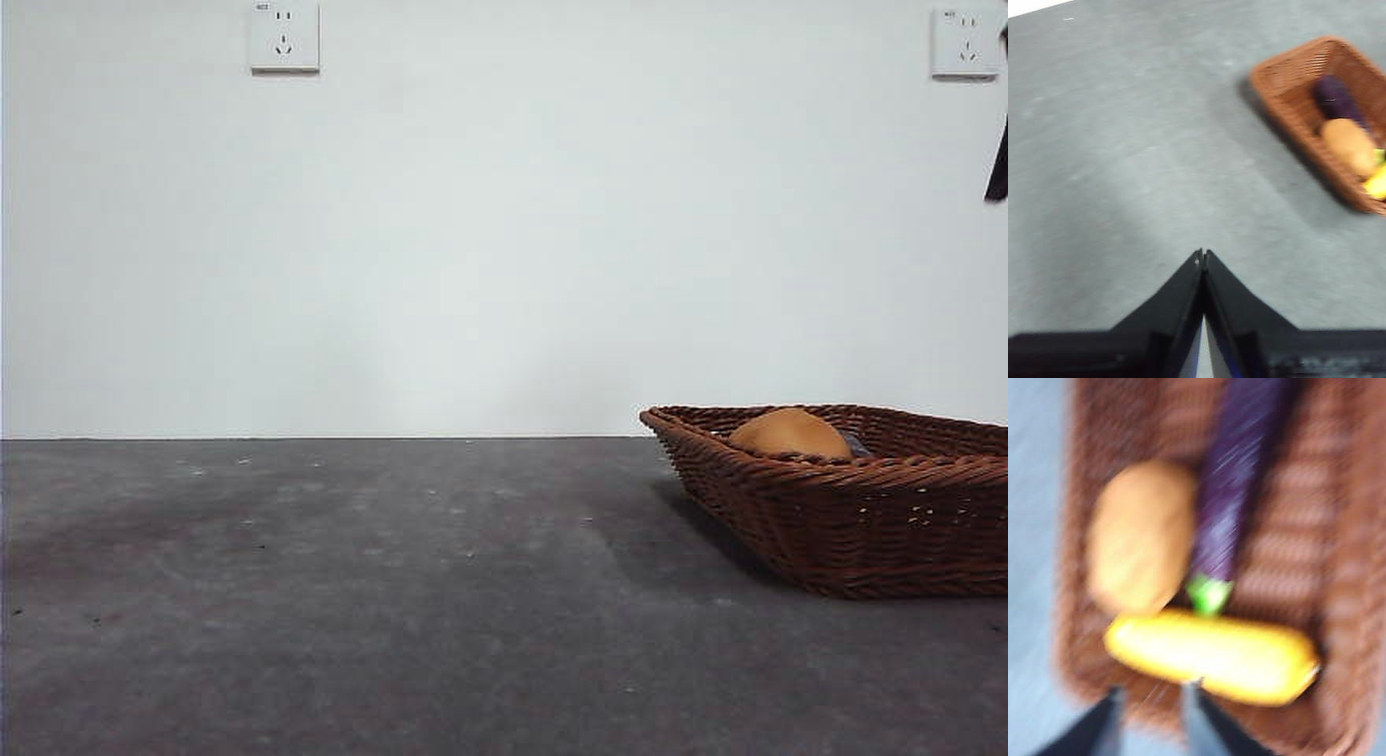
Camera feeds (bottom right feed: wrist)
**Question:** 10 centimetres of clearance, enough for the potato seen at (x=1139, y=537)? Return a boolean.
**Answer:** True

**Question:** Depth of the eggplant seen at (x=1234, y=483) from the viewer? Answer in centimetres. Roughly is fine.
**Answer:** Approx. 26 centimetres

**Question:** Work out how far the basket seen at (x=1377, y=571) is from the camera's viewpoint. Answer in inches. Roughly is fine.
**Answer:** Approx. 8 inches

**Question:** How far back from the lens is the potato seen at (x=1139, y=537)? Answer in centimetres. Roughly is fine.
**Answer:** Approx. 26 centimetres

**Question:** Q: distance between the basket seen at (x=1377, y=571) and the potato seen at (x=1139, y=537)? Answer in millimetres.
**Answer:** Approx. 124 millimetres

